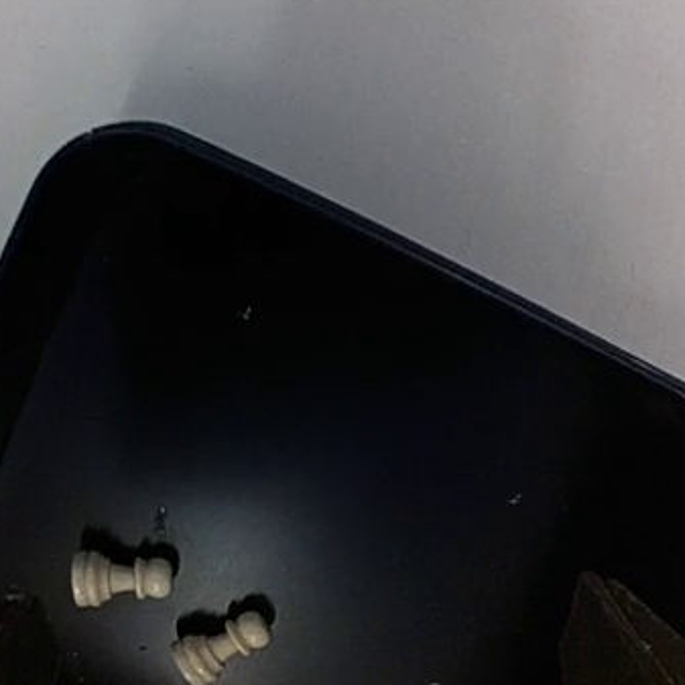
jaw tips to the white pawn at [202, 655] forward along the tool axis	5.4 centimetres
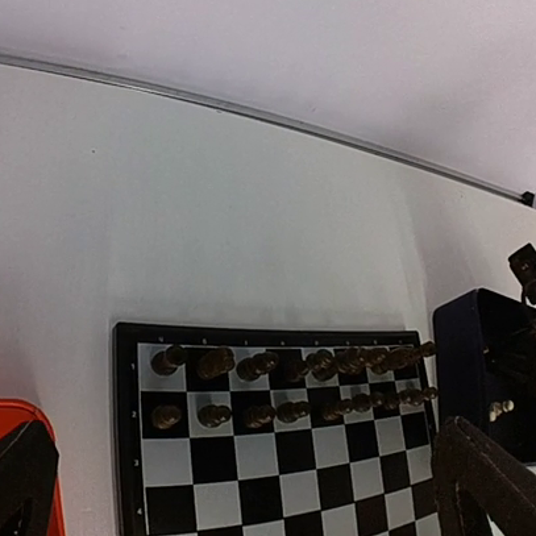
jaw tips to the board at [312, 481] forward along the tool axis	11.8 centimetres
